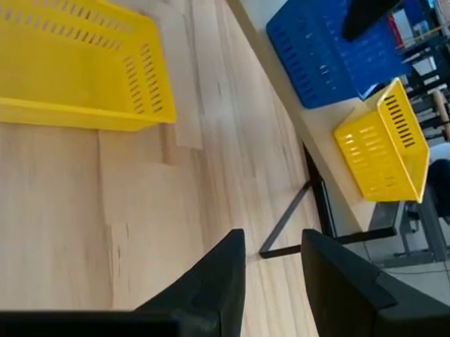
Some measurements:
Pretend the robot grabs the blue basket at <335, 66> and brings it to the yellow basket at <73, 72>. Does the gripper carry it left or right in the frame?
left
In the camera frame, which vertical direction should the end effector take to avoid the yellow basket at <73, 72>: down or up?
down
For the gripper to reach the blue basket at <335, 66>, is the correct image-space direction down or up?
up
